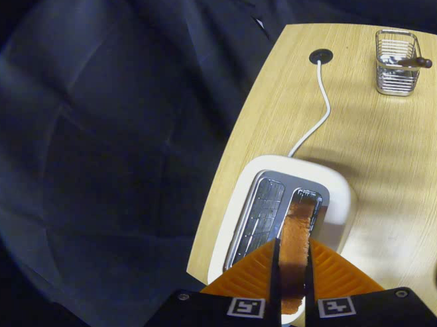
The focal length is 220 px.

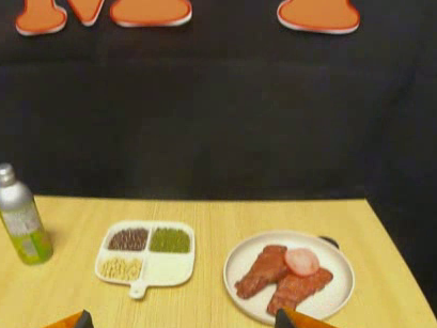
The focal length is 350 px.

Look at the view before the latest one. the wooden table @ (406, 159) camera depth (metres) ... 0.254
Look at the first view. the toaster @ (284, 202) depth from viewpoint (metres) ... 0.216
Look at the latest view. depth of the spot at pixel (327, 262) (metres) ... 0.527
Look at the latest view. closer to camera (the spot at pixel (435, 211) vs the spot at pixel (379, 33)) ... spot at pixel (379, 33)
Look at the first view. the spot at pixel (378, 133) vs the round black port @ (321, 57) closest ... spot at pixel (378, 133)
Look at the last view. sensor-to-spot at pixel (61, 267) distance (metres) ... 0.520
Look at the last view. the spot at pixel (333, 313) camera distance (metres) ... 0.415
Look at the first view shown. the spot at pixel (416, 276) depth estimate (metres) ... 0.192
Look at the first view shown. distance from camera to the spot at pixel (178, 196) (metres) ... 0.778
